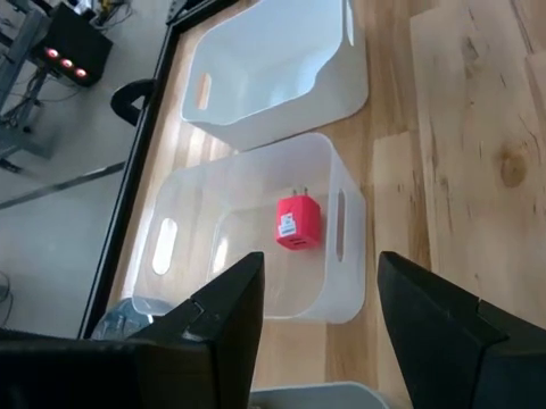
Estimate, in the real 3D scene, the distance from point (378, 200) to the pink cube located at (298, 219).
=> roughly 7.3 centimetres
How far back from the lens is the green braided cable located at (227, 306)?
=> This photo doesn't show any green braided cable.
